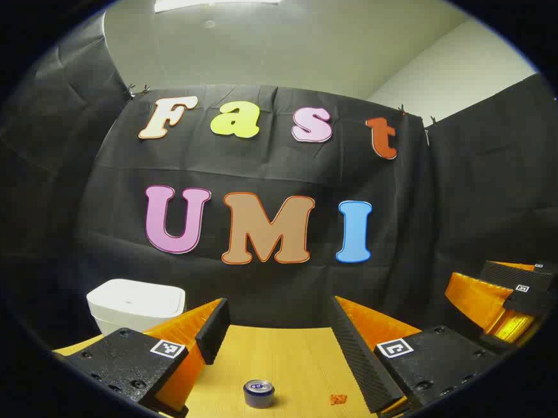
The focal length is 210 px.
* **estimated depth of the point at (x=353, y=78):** 160.0 centimeters.
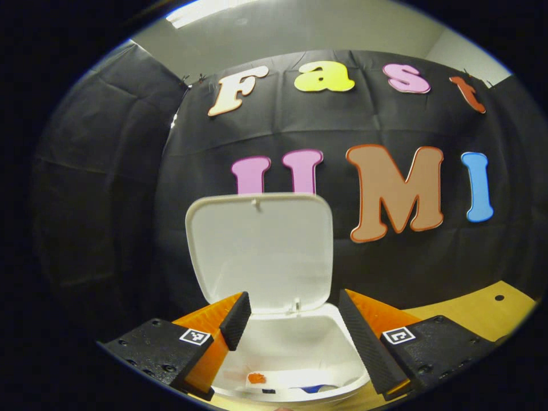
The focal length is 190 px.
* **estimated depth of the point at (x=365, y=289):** 45.8 centimeters.
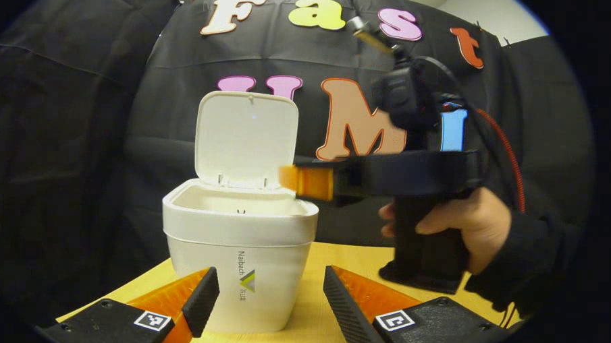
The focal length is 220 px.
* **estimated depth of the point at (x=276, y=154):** 39.9 centimeters.
